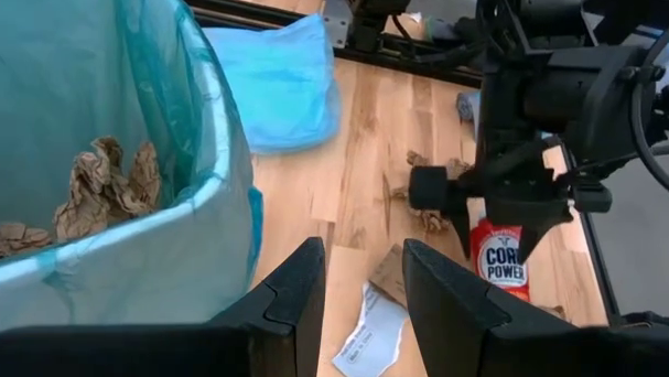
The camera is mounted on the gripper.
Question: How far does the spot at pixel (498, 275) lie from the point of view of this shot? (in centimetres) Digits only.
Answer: 39.0

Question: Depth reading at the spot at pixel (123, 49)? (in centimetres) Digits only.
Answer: 23.1

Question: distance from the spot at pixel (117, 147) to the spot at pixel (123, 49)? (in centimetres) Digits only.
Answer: 6.4

